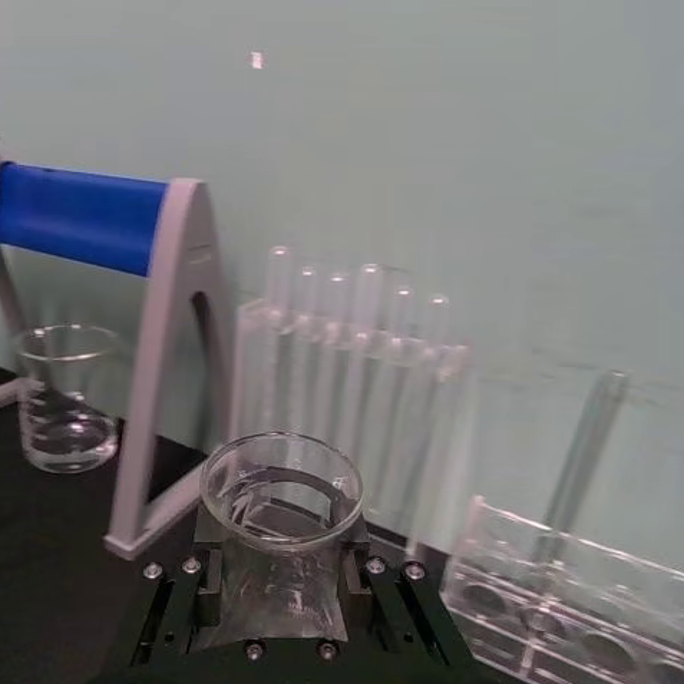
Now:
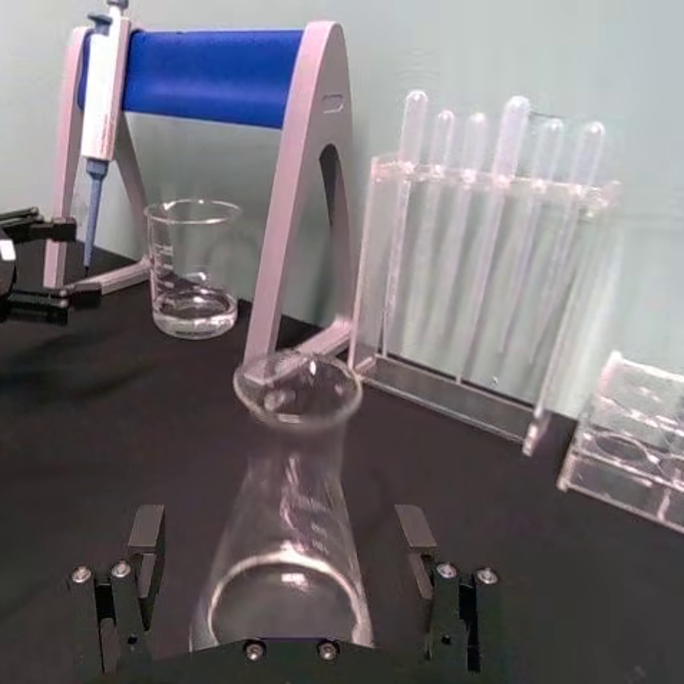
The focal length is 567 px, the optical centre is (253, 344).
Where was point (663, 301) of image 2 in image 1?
[514, 448]
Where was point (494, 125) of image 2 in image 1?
[351, 287]
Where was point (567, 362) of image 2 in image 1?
[435, 500]
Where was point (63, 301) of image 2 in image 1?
out of view
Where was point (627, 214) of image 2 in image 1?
[477, 367]
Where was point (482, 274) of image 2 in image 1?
[353, 414]
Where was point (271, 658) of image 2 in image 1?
on the gripper
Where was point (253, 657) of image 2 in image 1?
on the gripper
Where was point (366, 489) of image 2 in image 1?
hidden
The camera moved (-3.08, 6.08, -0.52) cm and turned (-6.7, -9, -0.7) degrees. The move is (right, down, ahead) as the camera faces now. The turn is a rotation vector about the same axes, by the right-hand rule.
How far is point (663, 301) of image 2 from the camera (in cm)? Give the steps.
In image 1: (514, 448)
Lens distortion: small
With the camera's turn undone = (514, 448) rotated by (6.7, 9, 0.7) degrees = (625, 391)
Disparity in y = 391 - 301 = 90 px
Pixels from centre = 391 - 344 = 47 px
Depth = (focal length × move down - pixels from centre × move ahead) / disparity = (567 × 6.08 - 47 × (-0.52)) / 90 = (3447.36 - (-24.44)) / 90 = 3471.8 / 90 = 38.6 cm
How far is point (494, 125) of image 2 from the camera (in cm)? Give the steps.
In image 1: (351, 287)
Lens distortion: small
With the camera's turn undone = (351, 287) rotated by (6.7, 9, 0.7) degrees = (450, 217)
Disparity in y = 217 - 125 = 92 px
Pixels from centre = 217 - 344 = -127 px
Depth = (focal length × move down - pixels from centre × move ahead) / disparity = (567 × 6.08 - (-127) × (-0.52)) / 92 = (3447.36 - 66.04) / 92 = 3381.32 / 92 = 36.8 cm
